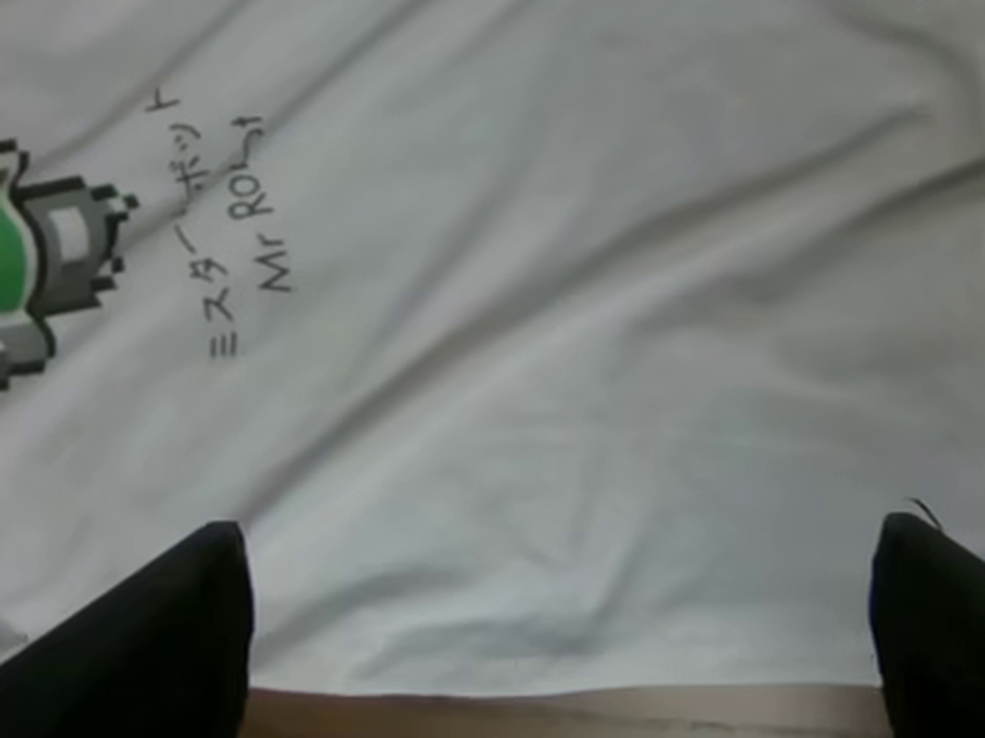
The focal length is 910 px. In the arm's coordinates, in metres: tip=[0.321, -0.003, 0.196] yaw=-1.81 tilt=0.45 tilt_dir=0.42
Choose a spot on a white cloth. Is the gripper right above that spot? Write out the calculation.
White cloth: pixel (719, 296)
Going straight down, the gripper lands at: (740, 321)
Offset right in the picture: about -0.006 m
Offset up in the picture: about 0.008 m
Picture right, in the arm's axes = (cos(yaw), sin(yaw)) = (cos(-1.81), sin(-1.81)) = (-0.237, -0.972)
Picture up, in the arm's axes = (-sin(yaw), cos(yaw)) = (0.972, -0.237)
Move = offset right * picture right + offset up * picture up = -0.006 * (-0.237, -0.972) + 0.008 * (0.972, -0.237) = (0.009, 0.004) m
Goal = tip + move = (0.321, -0.003) + (0.009, 0.004) = (0.330, 0.001) m
Length of the move = sqrt(0.009^2 + 0.004^2) = 0.010 m
Lined up (within 0.02 m)? 0.010 < 0.02, so yes
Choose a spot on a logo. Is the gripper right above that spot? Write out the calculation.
Logo: pixel (1, 240)
Going straight down, the gripper lands at: (740, 321)
Offset right in the picture: about -0.305 m
Offset up in the picture: about 0.020 m
Picture right, in the arm's axes = (cos(yaw), sin(yaw)) = (cos(-1.81), sin(-1.81)) = (-0.237, -0.972)
Picture up, in the arm's axes = (-sin(yaw), cos(yaw)) = (0.972, -0.237)
Move = offset right * picture right + offset up * picture up = -0.305 * (-0.237, -0.972) + 0.020 * (0.972, -0.237) = (0.092, 0.292) m
Goal = tip + move = (0.321, -0.003) + (0.092, 0.292) = (0.413, 0.289) m
Length of the move = sqrt(0.092^2 + 0.292^2) = 0.306 m
Lined up (within 0.02 m)? 0.306 >= 0.02, so no
